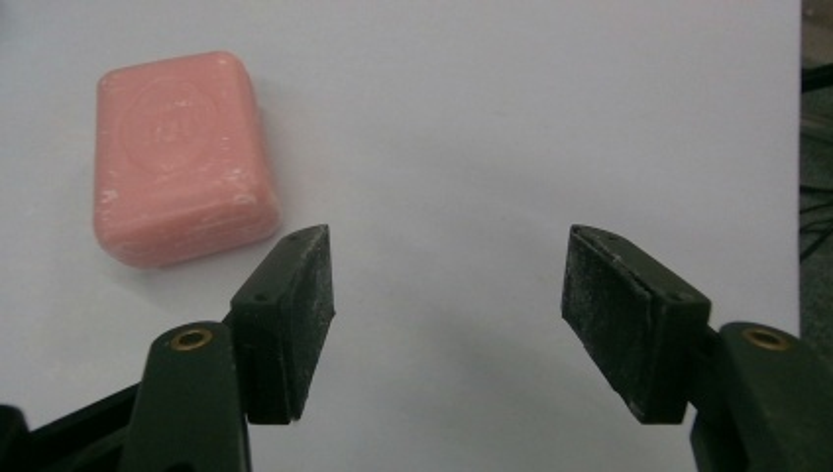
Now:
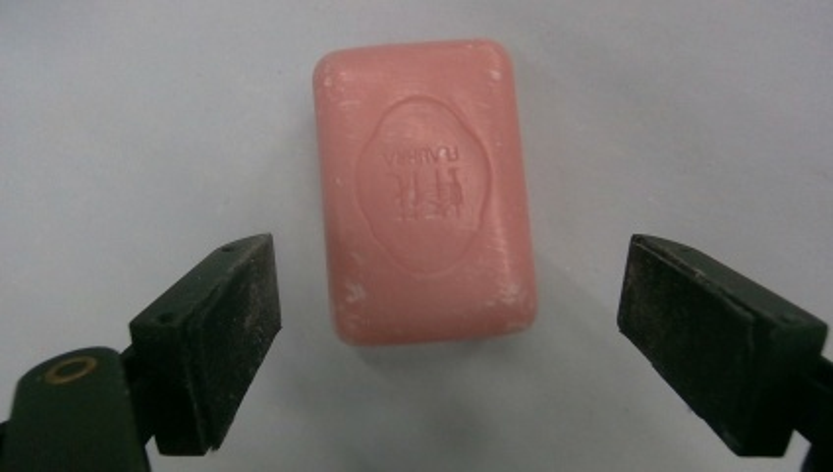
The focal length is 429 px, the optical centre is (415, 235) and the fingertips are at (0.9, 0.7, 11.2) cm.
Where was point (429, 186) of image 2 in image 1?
[173, 124]
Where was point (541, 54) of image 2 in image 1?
[289, 80]
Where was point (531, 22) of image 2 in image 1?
[281, 66]
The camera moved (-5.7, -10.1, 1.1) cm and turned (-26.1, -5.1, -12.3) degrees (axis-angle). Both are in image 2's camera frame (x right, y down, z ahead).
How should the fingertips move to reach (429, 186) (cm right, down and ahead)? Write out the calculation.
Match in image 1: (173, 124)
Lens distortion: small
Without the rotation = (173, 124) rotated by (26.1, 5.1, 12.3) degrees = (218, -183)
Disparity in y = -183 − 186 = -369 px
Pixels from centre = -183 − 235 = -418 px
Depth = (focal length × move down − pixels from centre × move ahead) / disparity = (429 × (-10.1) − (-418) × 1.1) / (-369) = (-4332.9 − (-459.8)) / (-369) = -3873.1 / (-369) = 10.5 cm
Right of the camera = (x − centre x) × depth / focal length = (429 − 415) × 10.5 / 429 = 0.3 cm
Down from the camera = (y − centre y) × depth / focal length = (186 − 235) × 10.5 / 429 = -1.2 cm
Offset = (right, down, depth) − fingertips = (0.3, -1.2, 10.5) − (0.9, 0.7, 11.2) = (-0.6, -1.9, -0.7) cm
Between the fingers? no
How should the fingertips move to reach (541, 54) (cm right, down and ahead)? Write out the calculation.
Match in image 1: (289, 80)
Lens distortion: small
Without the rotation = (289, 80) rotated by (26.1, 5.1, 12.3) degrees = (366, -231)
Disparity in y = -231 − 54 = -285 px
Pixels from centre = -231 − 235 = -466 px
Depth = (focal length × move down − pixels from centre × move ahead) / disparity = (429 × (-10.1) − (-466) × 1.1) / (-285) = (-4332.9 − (-512.6)) / (-285) = -3820.3 / (-285) = 13.4 cm
Right of the camera = (x − centre x) × depth / focal length = (541 − 415) × 13.4 / 429 = 3.9 cm
Down from the camera = (y − centre y) × depth / focal length = (54 − 235) × 13.4 / 429 = -5.7 cm
Offset = (right, down, depth) − fingertips = (3.9, -5.7, 13.4) − (0.9, 0.7, 11.2) = (3.0, -6.4, 2.2) cm
Between the fingers? no
